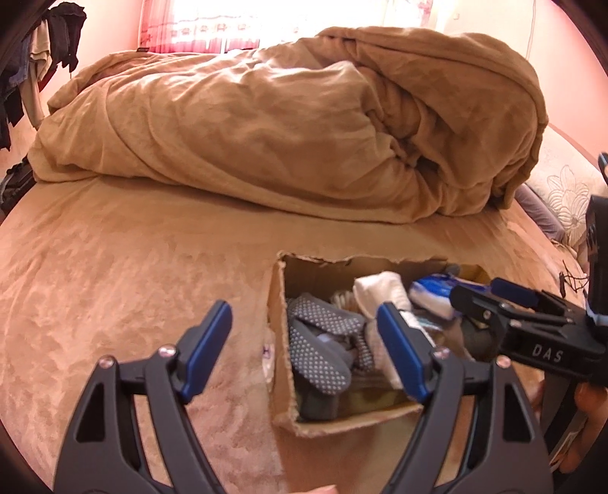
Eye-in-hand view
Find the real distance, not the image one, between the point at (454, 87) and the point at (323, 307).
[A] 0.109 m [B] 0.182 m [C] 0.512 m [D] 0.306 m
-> D
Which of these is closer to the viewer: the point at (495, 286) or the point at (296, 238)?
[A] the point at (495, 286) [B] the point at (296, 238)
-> A
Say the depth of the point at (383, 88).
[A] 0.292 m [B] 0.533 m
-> A
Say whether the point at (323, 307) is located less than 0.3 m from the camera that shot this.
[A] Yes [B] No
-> A
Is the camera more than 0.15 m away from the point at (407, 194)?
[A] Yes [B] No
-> A
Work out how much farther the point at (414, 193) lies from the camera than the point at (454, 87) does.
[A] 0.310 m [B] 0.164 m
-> B
